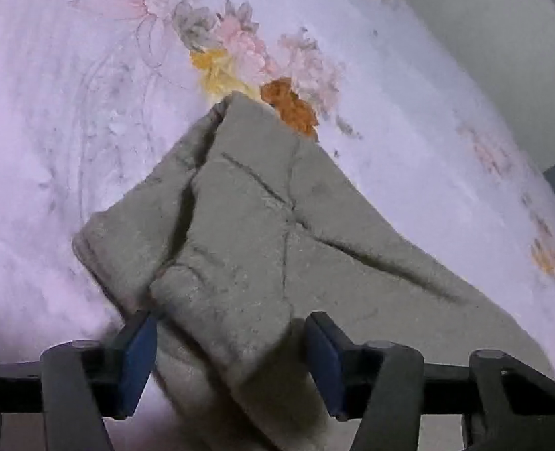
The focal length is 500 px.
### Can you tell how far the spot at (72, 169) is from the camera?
~18.8 centimetres.

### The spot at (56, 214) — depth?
~17.2 centimetres.

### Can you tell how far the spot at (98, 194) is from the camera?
~19.3 centimetres.

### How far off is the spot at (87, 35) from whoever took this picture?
~23.4 centimetres.

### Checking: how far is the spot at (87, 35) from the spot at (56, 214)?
~11.4 centimetres.

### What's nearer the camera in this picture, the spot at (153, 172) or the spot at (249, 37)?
The spot at (153, 172).

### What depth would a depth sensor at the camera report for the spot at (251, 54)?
~36.0 centimetres.

